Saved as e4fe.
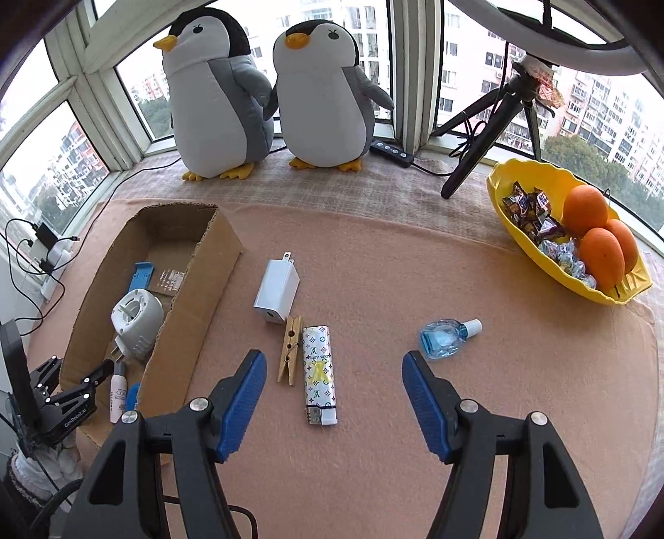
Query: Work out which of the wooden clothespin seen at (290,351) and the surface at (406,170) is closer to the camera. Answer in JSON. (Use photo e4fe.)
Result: {"answer": "wooden clothespin seen at (290,351)"}
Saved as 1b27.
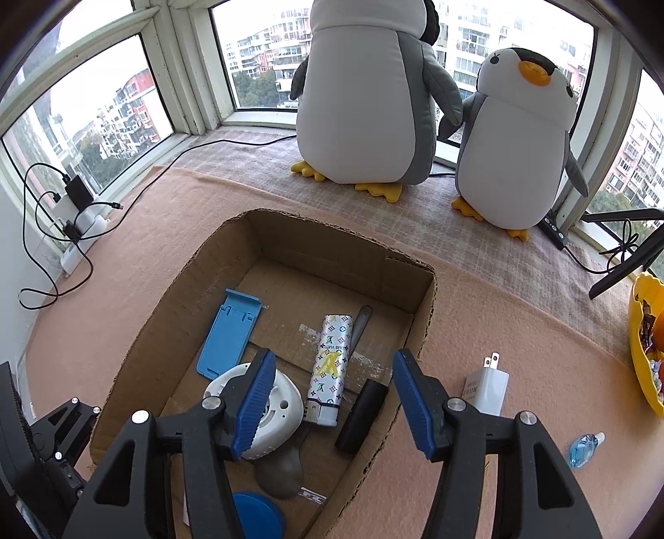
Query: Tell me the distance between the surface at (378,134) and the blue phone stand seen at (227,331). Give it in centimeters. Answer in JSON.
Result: {"answer_cm": 24.1}
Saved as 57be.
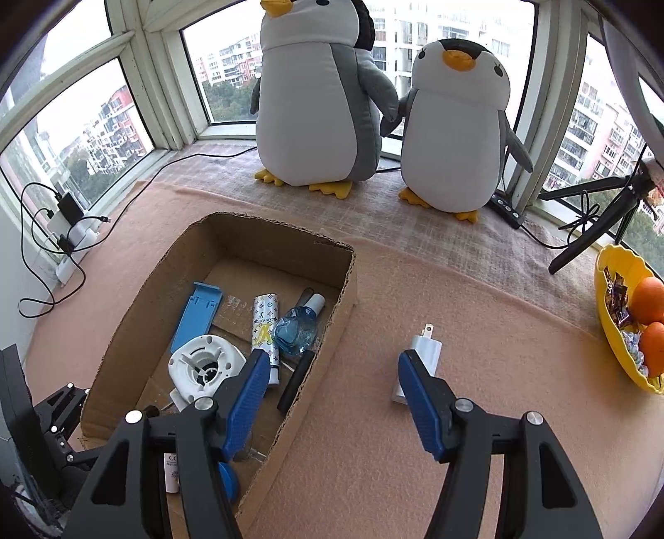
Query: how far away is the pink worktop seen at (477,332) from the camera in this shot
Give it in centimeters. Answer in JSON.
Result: {"answer_cm": 20.8}
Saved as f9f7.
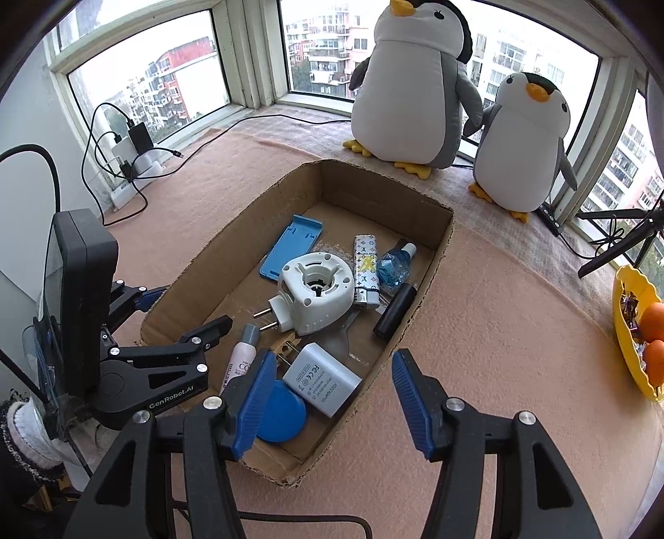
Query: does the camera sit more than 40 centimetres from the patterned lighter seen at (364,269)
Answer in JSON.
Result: {"answer": false}
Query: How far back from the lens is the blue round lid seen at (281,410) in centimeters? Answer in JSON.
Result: {"answer_cm": 17.2}
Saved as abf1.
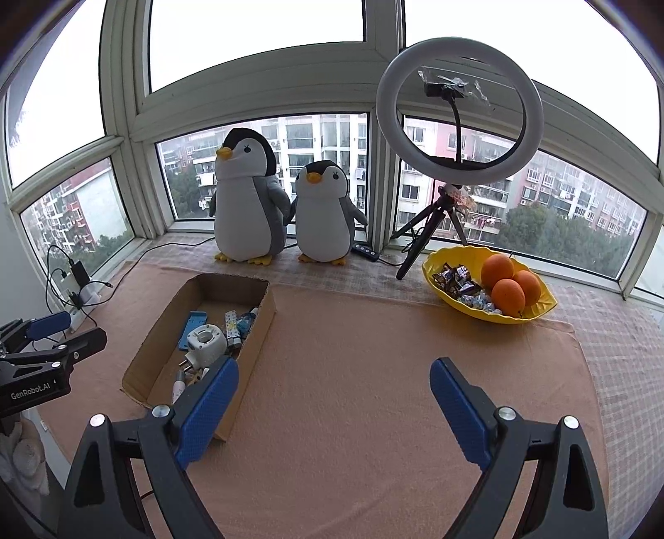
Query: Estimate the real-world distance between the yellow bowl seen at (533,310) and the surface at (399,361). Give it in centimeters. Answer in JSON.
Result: {"answer_cm": 31.0}
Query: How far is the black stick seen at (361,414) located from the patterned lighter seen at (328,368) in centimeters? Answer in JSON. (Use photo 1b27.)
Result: {"answer_cm": 3.8}
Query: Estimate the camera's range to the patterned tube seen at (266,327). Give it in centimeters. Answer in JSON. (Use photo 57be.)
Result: {"answer_cm": 20.3}
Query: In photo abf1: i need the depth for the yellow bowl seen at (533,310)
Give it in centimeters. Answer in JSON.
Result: {"answer_cm": 39.7}
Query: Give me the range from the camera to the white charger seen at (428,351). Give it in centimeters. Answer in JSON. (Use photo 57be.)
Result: {"answer_cm": 17.0}
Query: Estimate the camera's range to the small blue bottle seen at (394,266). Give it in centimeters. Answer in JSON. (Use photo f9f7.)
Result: {"answer_cm": 22.5}
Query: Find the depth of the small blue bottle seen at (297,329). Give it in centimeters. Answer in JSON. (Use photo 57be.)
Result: {"answer_cm": 19.6}
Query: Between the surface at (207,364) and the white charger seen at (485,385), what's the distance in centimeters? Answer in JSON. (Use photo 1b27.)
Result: {"answer_cm": 21.1}
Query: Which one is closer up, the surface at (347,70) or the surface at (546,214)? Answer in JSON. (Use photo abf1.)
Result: {"answer": "surface at (347,70)"}
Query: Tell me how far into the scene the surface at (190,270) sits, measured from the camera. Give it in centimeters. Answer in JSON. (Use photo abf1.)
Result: {"answer_cm": 55.4}
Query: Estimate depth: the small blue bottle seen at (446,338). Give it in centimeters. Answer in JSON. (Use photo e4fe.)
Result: {"answer_cm": 18.8}
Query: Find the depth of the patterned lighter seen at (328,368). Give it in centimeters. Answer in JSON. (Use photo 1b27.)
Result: {"answer_cm": 16.7}
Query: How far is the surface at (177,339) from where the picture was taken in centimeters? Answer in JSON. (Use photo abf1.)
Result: {"answer_cm": 38.8}
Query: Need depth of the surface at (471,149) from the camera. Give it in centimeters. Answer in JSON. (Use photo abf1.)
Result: {"answer_cm": 43.6}
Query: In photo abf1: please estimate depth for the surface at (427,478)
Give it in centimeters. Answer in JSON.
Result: {"answer_cm": 22.8}
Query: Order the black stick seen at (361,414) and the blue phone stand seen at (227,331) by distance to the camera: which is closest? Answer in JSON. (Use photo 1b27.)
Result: {"answer": "black stick"}
